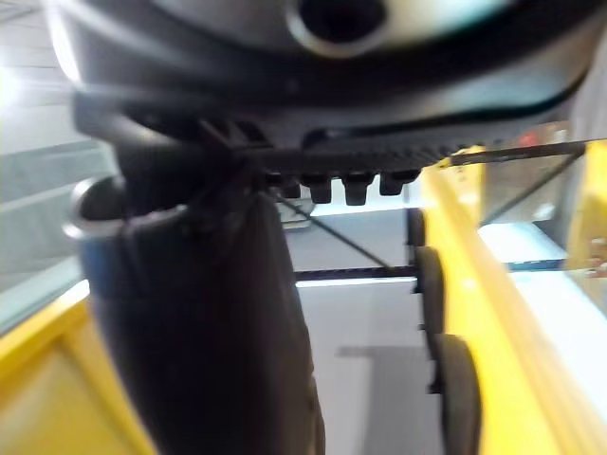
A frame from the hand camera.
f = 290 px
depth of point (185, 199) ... 4.8cm
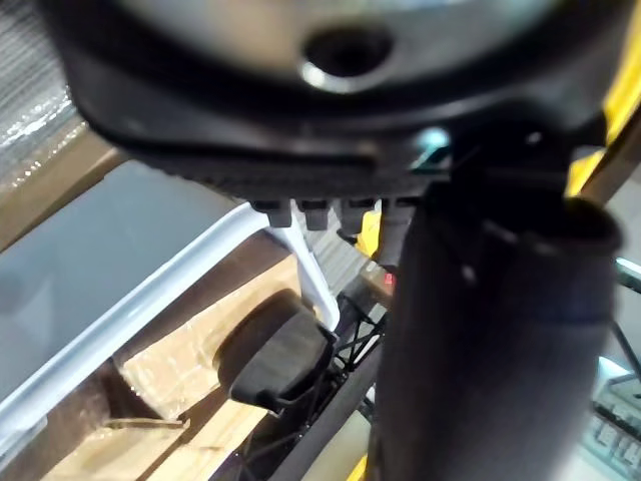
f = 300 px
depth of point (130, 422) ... 31.4cm
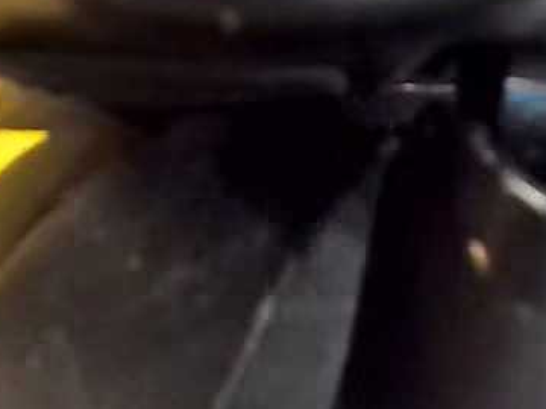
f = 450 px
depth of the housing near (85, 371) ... 5.9cm
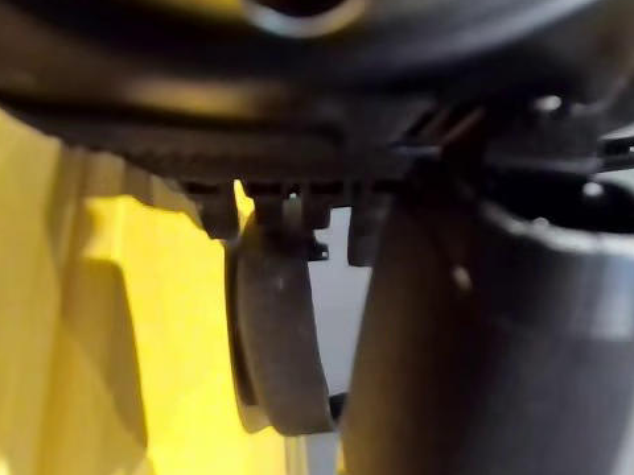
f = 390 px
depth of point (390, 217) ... 6.6cm
